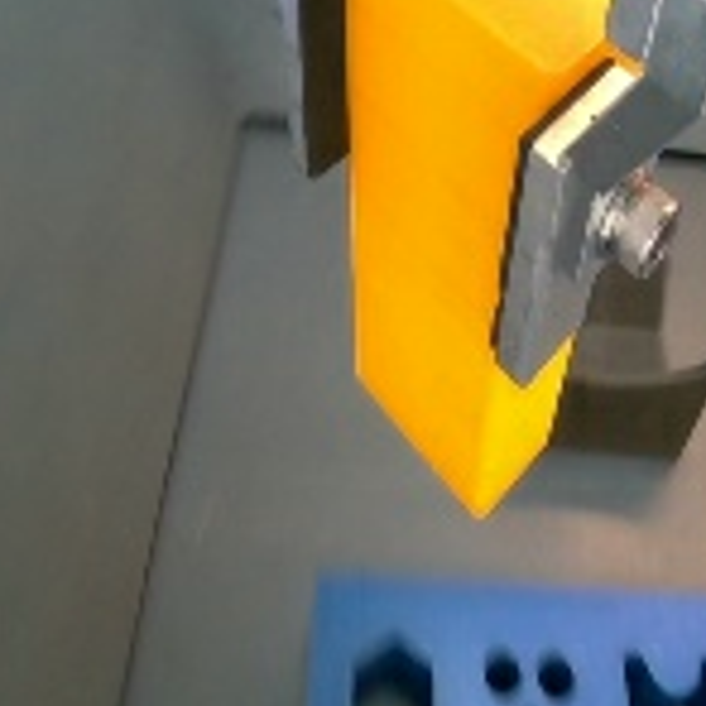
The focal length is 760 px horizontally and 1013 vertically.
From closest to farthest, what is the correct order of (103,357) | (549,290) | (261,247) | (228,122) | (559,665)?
(549,290) → (559,665) → (103,357) → (261,247) → (228,122)

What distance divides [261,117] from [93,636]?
35.1cm

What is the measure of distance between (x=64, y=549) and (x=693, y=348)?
0.421 meters

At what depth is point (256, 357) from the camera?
20.47 inches

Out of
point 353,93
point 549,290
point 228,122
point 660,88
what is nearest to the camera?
point 660,88

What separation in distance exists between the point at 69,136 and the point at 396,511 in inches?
10.63

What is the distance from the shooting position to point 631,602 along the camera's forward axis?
0.381 metres

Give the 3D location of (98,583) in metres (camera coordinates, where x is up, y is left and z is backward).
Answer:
(-0.094, 0.138, -0.410)

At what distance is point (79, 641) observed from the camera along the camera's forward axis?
39.2 centimetres

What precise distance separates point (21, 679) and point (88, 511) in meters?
0.077

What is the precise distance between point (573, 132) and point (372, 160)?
0.059 meters

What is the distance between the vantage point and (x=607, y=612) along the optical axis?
378 millimetres

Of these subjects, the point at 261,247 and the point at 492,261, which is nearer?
the point at 492,261

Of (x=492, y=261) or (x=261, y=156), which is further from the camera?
(x=261, y=156)

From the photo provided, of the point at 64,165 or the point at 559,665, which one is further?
the point at 64,165

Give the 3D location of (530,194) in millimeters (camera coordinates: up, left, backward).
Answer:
(18, -27, -112)

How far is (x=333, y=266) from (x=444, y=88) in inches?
16.97

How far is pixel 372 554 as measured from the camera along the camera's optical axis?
45.0cm

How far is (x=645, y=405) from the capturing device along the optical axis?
1.473 feet

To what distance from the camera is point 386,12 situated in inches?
5.24

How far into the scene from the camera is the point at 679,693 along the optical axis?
35.9 centimetres

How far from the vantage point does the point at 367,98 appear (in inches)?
5.84

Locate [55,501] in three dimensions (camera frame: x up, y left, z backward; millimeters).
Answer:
(-60, 158, -404)
